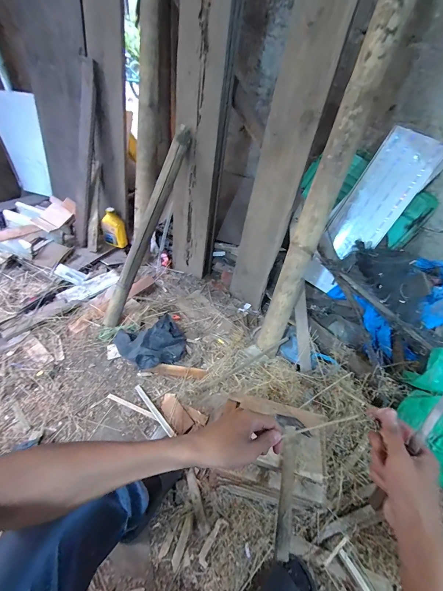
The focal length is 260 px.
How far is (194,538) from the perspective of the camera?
0.642 m

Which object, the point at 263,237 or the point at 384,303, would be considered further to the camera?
the point at 263,237

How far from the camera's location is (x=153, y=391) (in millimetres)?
889

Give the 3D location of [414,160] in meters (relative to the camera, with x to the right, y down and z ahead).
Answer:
(0.737, -0.517, 1.009)

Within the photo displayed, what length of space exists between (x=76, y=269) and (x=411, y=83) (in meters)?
1.579

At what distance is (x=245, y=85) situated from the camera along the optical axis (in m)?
1.200

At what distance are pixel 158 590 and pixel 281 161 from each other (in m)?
1.213

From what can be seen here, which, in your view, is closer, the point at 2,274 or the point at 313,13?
the point at 313,13

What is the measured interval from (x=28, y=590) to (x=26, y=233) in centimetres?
129.7

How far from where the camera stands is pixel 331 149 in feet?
2.412

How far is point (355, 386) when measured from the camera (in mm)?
841

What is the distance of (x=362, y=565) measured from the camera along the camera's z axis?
60.7 cm

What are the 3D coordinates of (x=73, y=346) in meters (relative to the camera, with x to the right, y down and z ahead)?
(-0.551, 0.189, 0.980)

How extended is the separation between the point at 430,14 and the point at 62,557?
1544mm

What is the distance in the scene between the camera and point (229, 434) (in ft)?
1.038

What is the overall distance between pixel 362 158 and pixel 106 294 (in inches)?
48.84

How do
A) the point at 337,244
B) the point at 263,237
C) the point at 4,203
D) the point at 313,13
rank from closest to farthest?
the point at 313,13 < the point at 263,237 < the point at 337,244 < the point at 4,203

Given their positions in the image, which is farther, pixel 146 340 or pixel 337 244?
pixel 337 244

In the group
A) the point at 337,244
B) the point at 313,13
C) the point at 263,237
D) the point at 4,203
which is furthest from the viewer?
the point at 4,203

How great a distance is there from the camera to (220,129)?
39.37 inches

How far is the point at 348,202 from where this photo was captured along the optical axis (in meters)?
1.131

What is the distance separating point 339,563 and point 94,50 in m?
1.869

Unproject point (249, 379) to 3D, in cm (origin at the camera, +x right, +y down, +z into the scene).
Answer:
(9.6, 28.1, 88.8)
